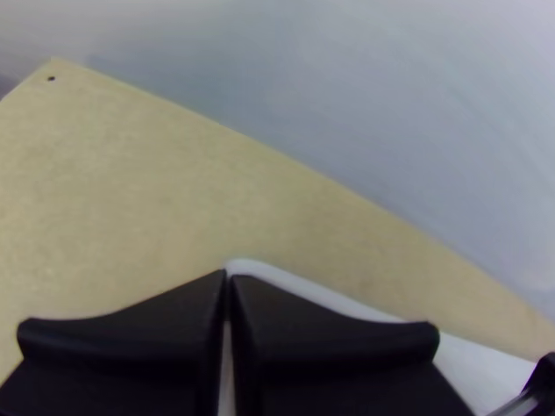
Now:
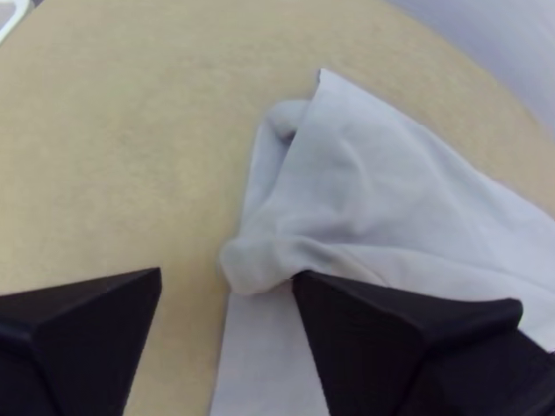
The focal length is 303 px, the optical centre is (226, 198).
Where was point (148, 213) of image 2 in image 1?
out of view
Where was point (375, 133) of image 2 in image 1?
out of view
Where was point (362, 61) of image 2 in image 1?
hidden
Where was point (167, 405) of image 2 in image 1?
out of view
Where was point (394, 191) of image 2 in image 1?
out of view
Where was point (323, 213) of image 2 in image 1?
out of view
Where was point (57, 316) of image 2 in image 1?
on the gripper
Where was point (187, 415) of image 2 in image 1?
out of view
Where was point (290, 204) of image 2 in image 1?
out of view
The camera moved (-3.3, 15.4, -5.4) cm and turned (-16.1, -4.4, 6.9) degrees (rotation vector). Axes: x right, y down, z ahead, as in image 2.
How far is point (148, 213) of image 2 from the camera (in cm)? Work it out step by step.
Match in image 1: out of view, so can't triangulate
Estimated depth ≈ 15.7 cm
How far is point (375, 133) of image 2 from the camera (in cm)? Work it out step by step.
Match in image 1: out of view, so can't triangulate
Estimated depth ≈ 16.0 cm
